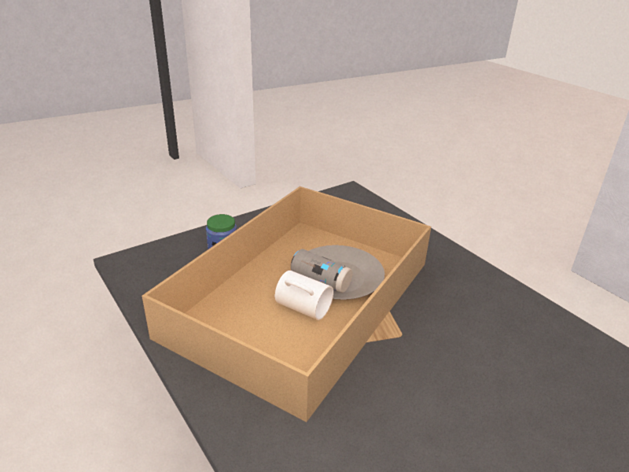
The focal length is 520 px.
Based on this photo, what's the distance between the spot at pixel (221, 0) and the mug seen at (303, 294)? -> ~1.98 metres
Estimate depth: the mug seen at (303, 294). -> ~1.16 metres
need distance the spot at pixel (288, 336) to the jar seen at (321, 270) -> ~0.18 metres
How far does the jar seen at (321, 270) lie from the point of view of this shot? -> ~1.23 metres
